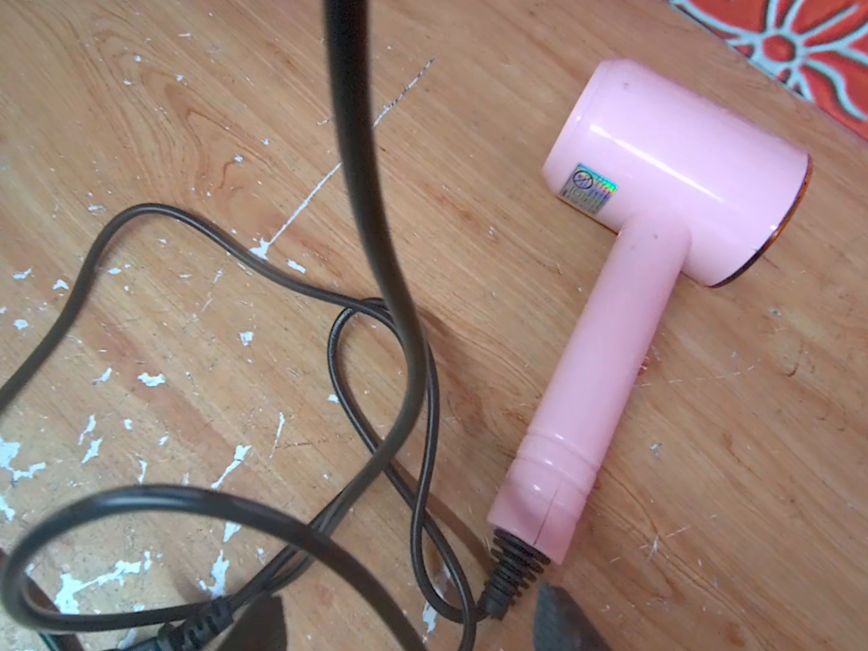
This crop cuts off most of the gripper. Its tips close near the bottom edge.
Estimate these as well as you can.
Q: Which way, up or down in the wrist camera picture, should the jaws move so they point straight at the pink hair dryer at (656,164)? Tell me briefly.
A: Up, in the camera frame.
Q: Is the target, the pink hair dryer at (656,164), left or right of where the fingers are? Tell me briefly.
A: From what I can see, right.
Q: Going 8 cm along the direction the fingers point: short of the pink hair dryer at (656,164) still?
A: Yes
